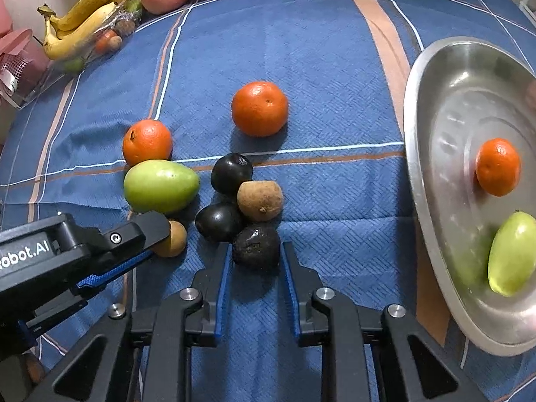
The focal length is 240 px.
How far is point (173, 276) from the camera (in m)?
0.149
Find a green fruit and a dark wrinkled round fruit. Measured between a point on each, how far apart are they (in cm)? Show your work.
Green fruit: pixel (164, 186), depth: about 13.7 cm
Dark wrinkled round fruit: pixel (231, 170), depth: about 13.8 cm
Offset across the image: about 4.2 cm
Depth offset = 13.8 - 13.7 = 0.1 cm
Distance = sqrt(offset across the image^2 + depth offset^2) = sqrt(4.2^2 + 0.1^2) = 4.2 cm
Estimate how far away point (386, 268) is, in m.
0.116
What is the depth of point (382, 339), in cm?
5.9
